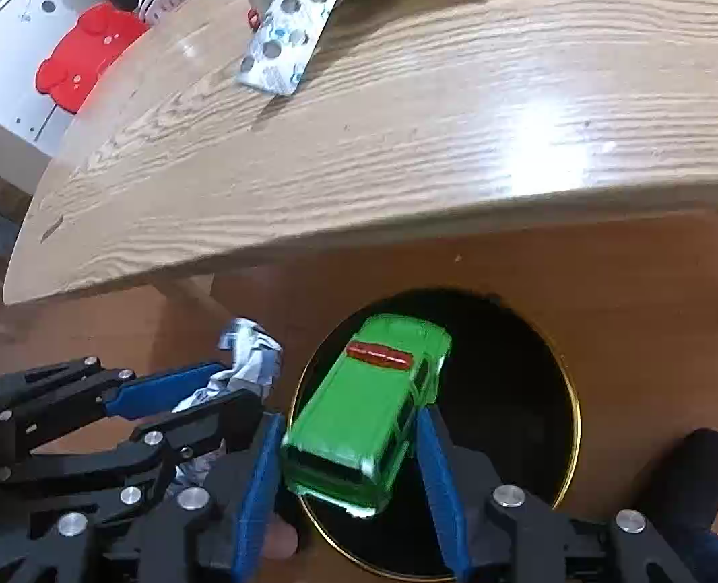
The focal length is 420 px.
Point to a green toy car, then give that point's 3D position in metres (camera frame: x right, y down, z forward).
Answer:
[370, 410], at (0.003, 0.033, 0.113)

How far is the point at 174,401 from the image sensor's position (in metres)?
0.168

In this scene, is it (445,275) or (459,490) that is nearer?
(459,490)

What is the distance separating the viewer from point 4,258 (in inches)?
93.27

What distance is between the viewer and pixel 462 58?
6.67 inches

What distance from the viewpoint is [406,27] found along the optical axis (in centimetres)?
19.8

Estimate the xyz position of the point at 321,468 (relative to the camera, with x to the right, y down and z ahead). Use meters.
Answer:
(-0.010, 0.047, 0.104)

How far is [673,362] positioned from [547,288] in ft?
0.684

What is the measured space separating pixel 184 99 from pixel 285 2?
0.151 meters

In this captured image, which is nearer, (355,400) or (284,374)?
(355,400)

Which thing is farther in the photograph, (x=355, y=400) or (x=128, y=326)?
(x=128, y=326)

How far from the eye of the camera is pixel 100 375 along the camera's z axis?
0.161m

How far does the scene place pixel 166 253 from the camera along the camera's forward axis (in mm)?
217

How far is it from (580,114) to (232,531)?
17.0cm

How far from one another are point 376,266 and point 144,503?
591 mm

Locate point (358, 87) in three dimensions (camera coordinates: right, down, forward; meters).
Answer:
(0.000, -0.104, 0.193)

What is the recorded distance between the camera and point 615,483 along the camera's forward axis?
39.8cm

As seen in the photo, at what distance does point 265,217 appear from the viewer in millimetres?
186
